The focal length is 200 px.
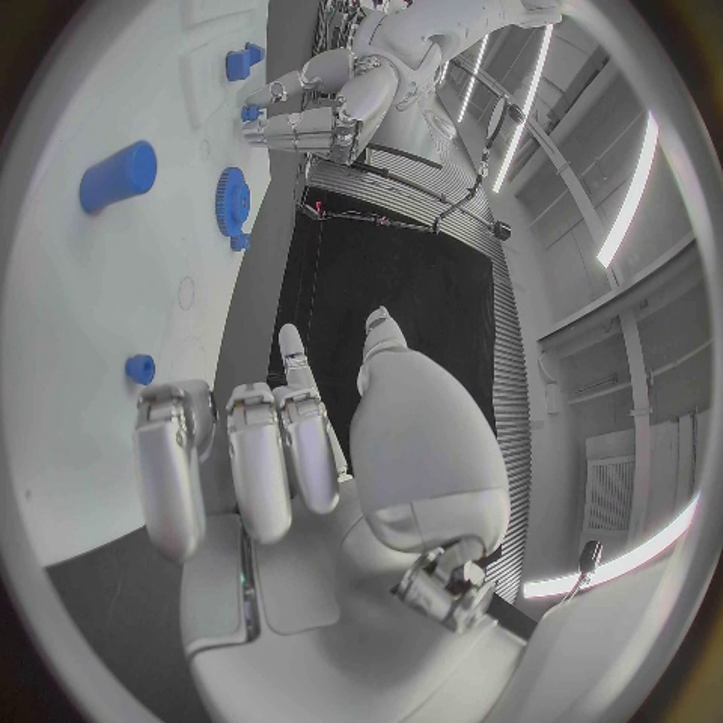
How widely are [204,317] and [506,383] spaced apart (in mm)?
1767

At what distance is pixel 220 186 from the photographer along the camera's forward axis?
0.473 ft

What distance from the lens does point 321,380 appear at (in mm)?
953

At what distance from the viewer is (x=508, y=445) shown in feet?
4.098

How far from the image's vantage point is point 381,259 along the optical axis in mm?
1039

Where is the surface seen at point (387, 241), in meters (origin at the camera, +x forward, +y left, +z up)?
(1.049, -0.185, 0.536)

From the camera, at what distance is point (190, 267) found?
0.133 m

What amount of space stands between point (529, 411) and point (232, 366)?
2057mm

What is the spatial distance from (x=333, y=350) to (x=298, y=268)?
0.363 metres

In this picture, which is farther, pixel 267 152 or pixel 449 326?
pixel 449 326

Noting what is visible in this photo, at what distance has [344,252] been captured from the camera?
988 mm

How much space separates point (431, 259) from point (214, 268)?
3.943 ft

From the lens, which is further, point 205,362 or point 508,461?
point 508,461

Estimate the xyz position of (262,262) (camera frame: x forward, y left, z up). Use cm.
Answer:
(36.2, 18.2, 15.7)

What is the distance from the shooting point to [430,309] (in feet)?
3.649

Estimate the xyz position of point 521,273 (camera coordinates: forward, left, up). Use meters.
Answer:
(1.601, -1.731, 0.732)

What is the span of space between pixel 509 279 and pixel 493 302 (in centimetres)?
53.0

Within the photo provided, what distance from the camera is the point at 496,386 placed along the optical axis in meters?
1.276

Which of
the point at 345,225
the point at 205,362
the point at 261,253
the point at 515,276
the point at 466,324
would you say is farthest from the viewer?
the point at 515,276

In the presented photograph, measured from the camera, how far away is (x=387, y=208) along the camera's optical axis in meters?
1.033

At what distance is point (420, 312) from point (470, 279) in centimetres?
49.1

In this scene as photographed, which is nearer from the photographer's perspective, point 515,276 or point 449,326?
point 449,326

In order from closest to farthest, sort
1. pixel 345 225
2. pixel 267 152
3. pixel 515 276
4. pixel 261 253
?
pixel 267 152
pixel 261 253
pixel 345 225
pixel 515 276
